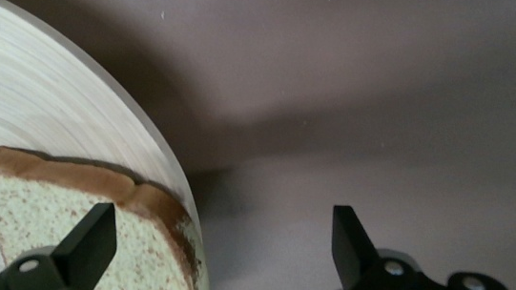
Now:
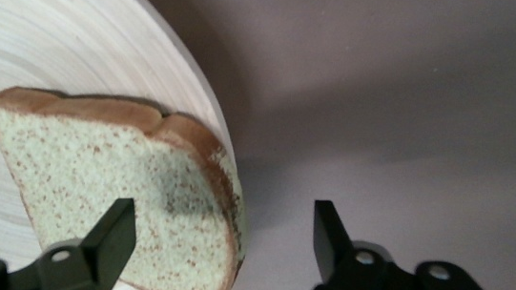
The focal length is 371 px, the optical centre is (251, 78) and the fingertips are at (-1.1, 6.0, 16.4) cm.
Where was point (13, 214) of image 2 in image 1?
out of view
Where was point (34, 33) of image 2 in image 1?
[22, 103]
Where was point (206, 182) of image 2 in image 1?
[170, 250]
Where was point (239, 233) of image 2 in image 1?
out of view
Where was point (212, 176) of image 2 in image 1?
[175, 245]
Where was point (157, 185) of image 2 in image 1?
[127, 249]
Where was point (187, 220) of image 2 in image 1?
[153, 282]
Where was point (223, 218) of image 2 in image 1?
[185, 283]
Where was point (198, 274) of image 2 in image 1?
out of view
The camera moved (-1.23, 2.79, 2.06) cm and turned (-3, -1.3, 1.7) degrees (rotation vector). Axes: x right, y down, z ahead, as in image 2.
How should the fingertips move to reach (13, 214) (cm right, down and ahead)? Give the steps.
Match in image 1: out of view, so can't triangulate
Depth ≈ 23.6 cm
Right of the camera ≈ -15.3 cm
Down from the camera ≈ 8.7 cm
From the fingertips = (right, down, depth) − fingertips = (-15.3, 8.7, 23.6) − (-1.1, 6.0, 16.4) = (-14.2, 2.7, 7.2) cm
If I closed now, would that point be between the fingertips? no
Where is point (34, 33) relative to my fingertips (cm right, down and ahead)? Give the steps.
Match in image 1: (22, 103)
Lens distortion: small
Corrected for the turn = (22, 103) rotated by (3, 1.3, -1.7) degrees = (35, 90)
Shift in y = 90 − 33 = 57 px
Pixels from centre = 90 − 78 = 12 px
Depth = (focal length × move down − pixels from centre × move ahead) ÷ shift = (371 × 2.79 − 12 × 2.06) ÷ 57 = (1035.09 − 24.72) ÷ 57 = 1010.37 ÷ 57 = 17.7 cm
Right of the camera = (x − centre x) × depth ÷ focal length = (34 − 251) × 17.7 ÷ 371 = -10.4 cm
Down from the camera = (y − centre y) × depth ÷ focal length = (33 − 78) × 17.7 ÷ 371 = -2.1 cm
From the fingertips = (right, down, depth) − fingertips = (-10.4, -2.1, 17.7) − (-1.1, 6.0, 16.4) = (-9.3, -8.1, 1.3) cm
If I closed now, would that point be between the fingertips? no
